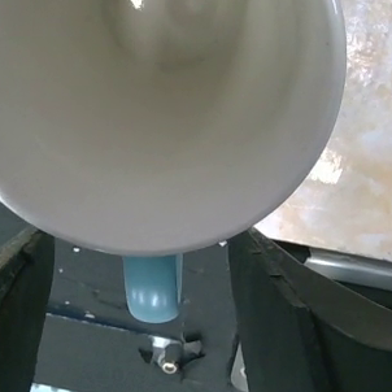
Camera distance of the light blue cup seen at <128, 44>?
a) 0.299 m b) 0.593 m c) 1.177 m d) 0.150 m
d) 0.150 m
Need depth of the surface at <62, 69> from the camera.
a) 0.124 m b) 0.209 m c) 0.073 m d) 0.353 m
a) 0.124 m
From this vantage point, how far off is the surface at <308, 199>?
a) 0.101 m b) 0.221 m c) 0.046 m
b) 0.221 m
Is the surface at <180, 218> more remote from the camera than the surface at <114, 270>?
a) Yes b) No
b) No
Checking: how far is the surface at <299, 90> from the surface at <114, 270>?
a) 0.055 m b) 0.115 m c) 0.166 m d) 0.080 m
c) 0.166 m
What is the distance between the camera and the surface at <299, 90>?
a) 0.177 m b) 0.103 m c) 0.303 m
b) 0.103 m
